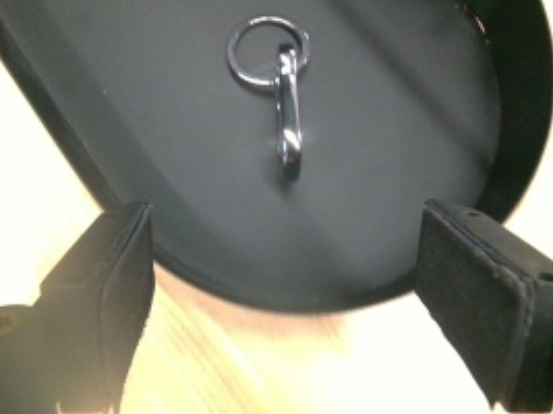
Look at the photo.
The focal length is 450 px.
**Which has more distance from the camera: the spot at pixel (338, 243) or the spot at pixel (61, 342)?**
The spot at pixel (338, 243) is more distant.

**i need the depth for the spot at pixel (365, 241)**
It's about 16.1 cm away.

**From this vantage point, how far off is the spot at pixel (290, 255)?**
Roughly 15.9 cm.

**What's the distance to the spot at pixel (390, 278) from the camera position?**
Close to 15.9 cm.

**the camera and the spot at pixel (23, 189) less than 10 cm apart? Reply YES or NO.**
NO

**Give the 3D distance separating the spot at pixel (61, 342) and the spot at pixel (365, 241).**
The distance is about 11.4 cm.

**Measure the spot at pixel (290, 255) to the spot at pixel (390, 278), straight line.**
Somewhere around 3.5 cm.

**What distance is the spot at pixel (286, 305) from the camera at?**
It's roughly 15.0 cm from the lens.

